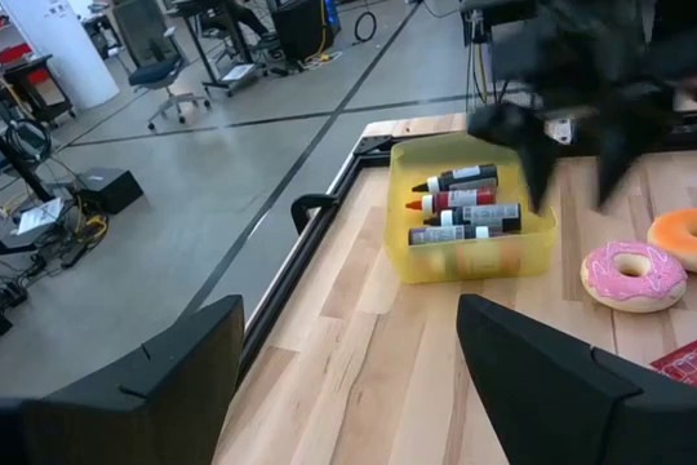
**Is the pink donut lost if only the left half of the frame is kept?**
yes

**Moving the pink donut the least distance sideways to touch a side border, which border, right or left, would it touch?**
right

